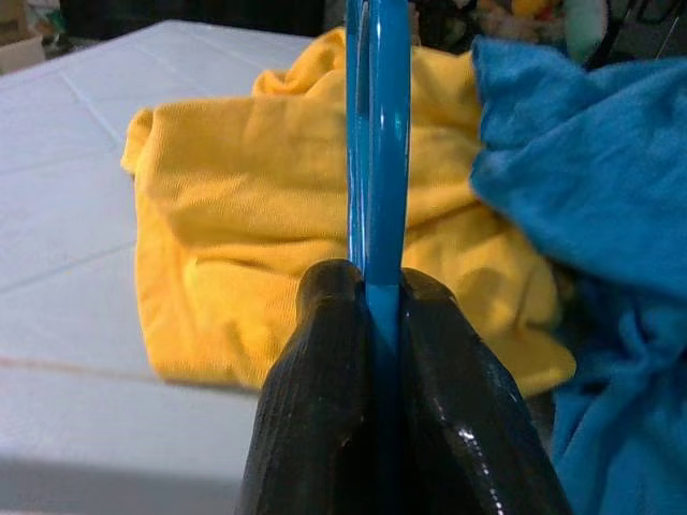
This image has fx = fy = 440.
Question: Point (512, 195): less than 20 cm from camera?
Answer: Yes

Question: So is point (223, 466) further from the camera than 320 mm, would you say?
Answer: No

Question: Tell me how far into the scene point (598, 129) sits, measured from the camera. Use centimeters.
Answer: 15.8 cm

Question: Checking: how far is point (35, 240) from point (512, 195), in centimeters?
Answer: 21.5 cm

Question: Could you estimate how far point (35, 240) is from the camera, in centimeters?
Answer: 20.7 cm

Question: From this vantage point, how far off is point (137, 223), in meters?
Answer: 0.223 m

